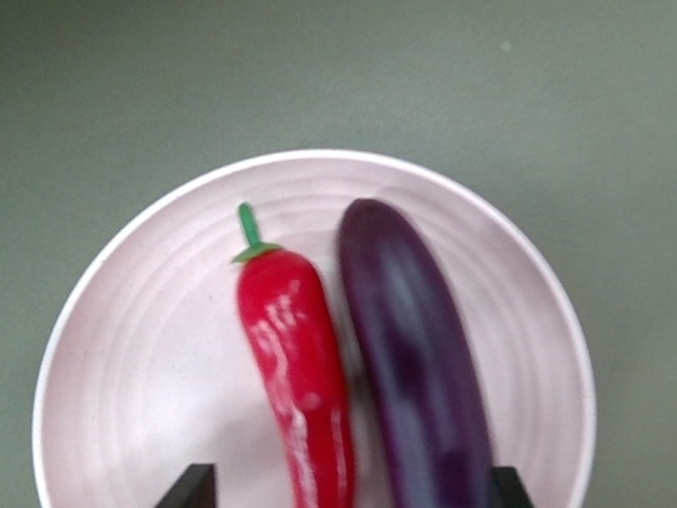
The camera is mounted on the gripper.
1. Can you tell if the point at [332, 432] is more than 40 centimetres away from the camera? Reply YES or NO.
NO
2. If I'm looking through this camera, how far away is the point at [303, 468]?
18.9 centimetres
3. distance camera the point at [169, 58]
22.2 centimetres
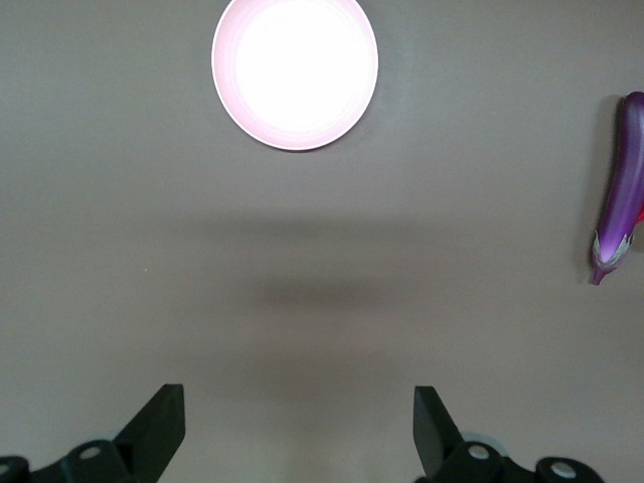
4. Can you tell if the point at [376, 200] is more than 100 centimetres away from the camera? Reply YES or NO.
NO
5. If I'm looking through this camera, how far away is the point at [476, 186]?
51.9 centimetres
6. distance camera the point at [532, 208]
52.5 centimetres
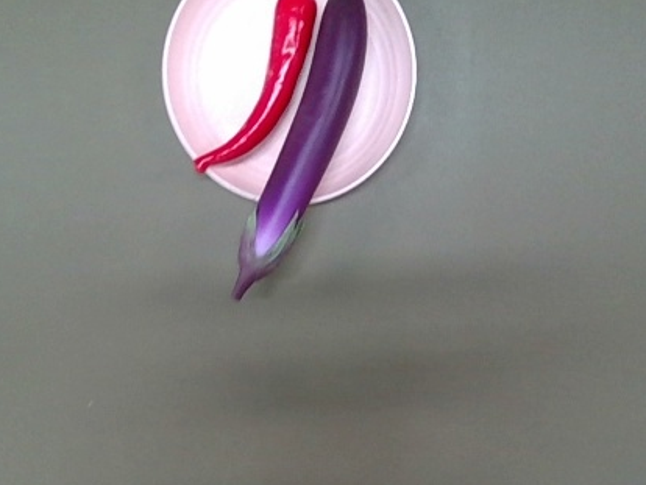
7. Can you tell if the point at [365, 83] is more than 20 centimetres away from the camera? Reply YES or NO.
YES
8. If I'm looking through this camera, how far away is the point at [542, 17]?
48.7 centimetres
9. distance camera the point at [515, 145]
49.9 centimetres
